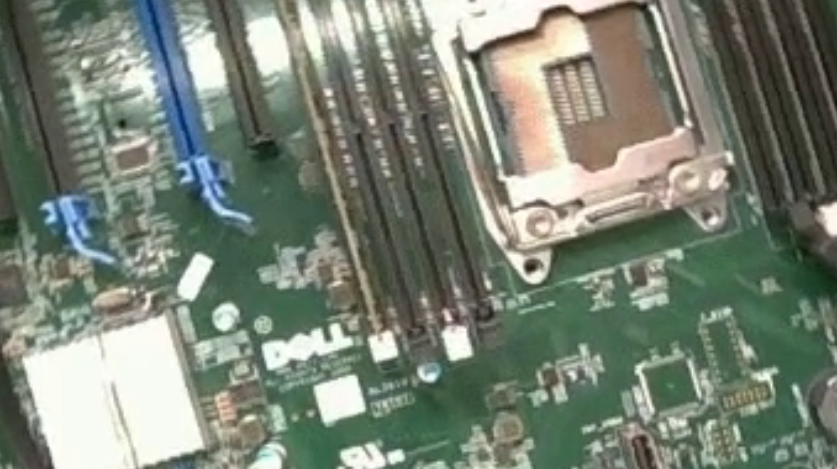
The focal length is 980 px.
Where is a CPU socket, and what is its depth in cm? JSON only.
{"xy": [583, 112], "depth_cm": 29.3}
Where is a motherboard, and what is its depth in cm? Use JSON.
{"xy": [393, 45], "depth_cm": 29.3}
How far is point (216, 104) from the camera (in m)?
0.295
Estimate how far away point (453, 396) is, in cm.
29.2
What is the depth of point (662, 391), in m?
0.292
